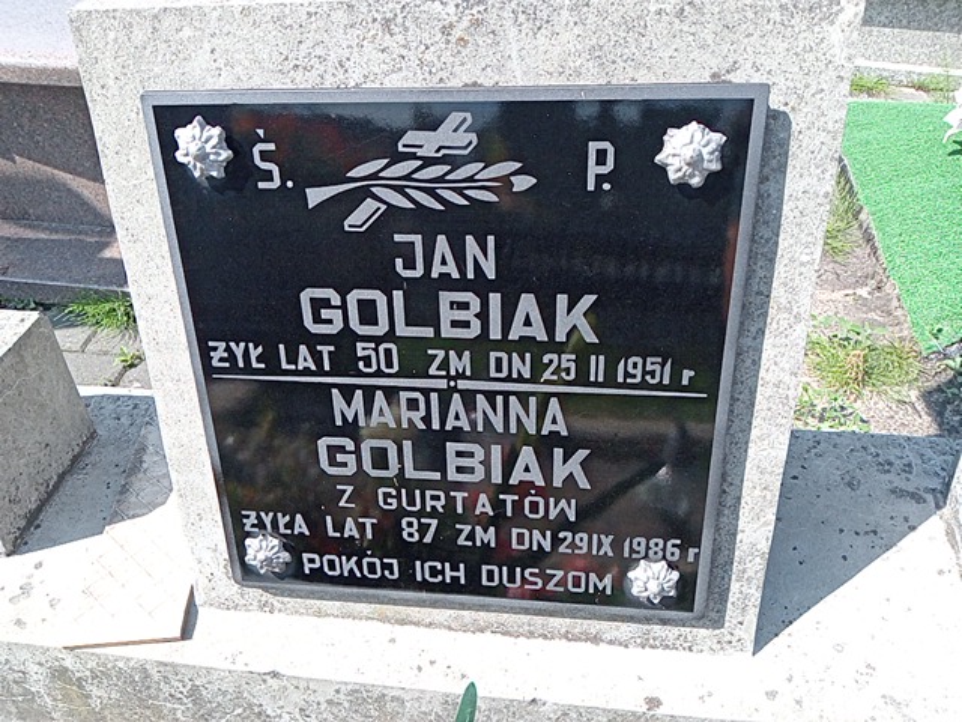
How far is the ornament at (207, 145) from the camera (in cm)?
62.0
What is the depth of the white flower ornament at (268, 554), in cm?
78.7
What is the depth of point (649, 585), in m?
0.735
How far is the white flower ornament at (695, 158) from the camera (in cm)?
57.7
